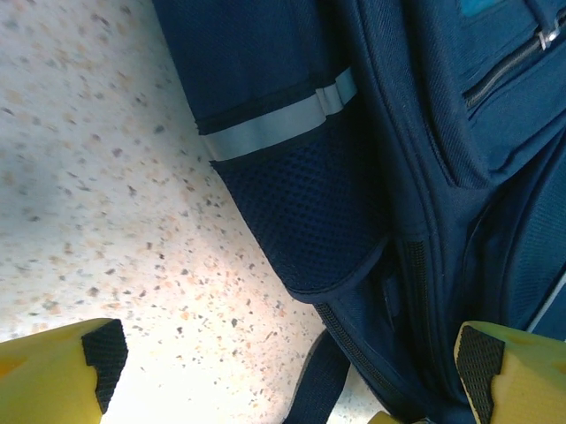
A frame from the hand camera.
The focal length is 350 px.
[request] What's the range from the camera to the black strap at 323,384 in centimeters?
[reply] 20.4
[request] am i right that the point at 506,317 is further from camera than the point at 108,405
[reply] yes
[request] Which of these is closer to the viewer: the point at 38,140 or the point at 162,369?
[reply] point at 38,140
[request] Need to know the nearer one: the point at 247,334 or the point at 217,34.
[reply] point at 217,34
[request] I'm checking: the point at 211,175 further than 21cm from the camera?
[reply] no
